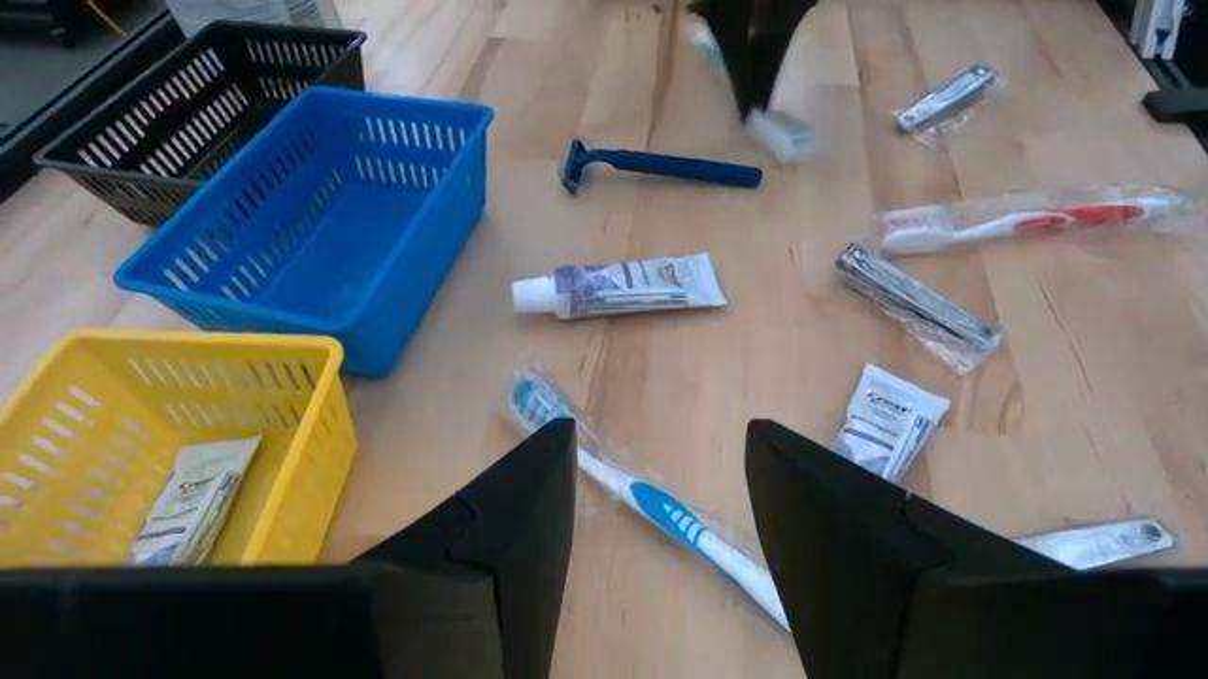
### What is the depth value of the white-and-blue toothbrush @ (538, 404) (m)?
0.250 meters from the camera.

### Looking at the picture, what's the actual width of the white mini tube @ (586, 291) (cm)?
2.5 centimeters or so.

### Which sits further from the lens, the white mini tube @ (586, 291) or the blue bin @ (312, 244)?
The blue bin, I'd say.

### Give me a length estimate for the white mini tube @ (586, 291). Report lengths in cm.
Estimated 9.9 centimeters.

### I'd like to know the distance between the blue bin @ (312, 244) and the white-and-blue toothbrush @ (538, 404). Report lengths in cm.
~17.6 centimeters

